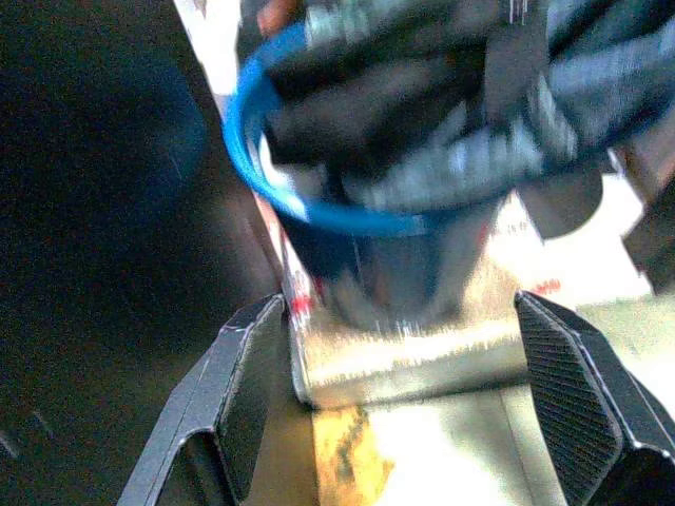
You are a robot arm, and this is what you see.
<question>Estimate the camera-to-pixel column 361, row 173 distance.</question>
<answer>292mm</answer>
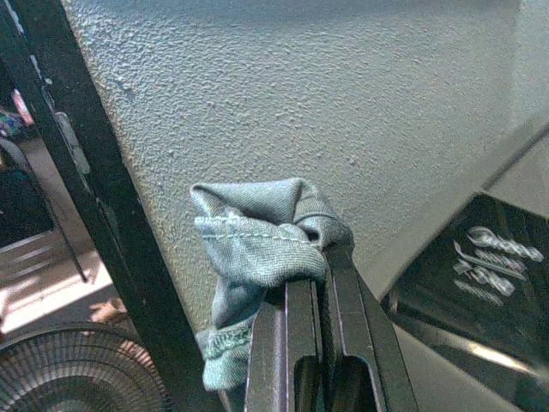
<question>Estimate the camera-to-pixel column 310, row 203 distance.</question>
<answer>109mm</answer>
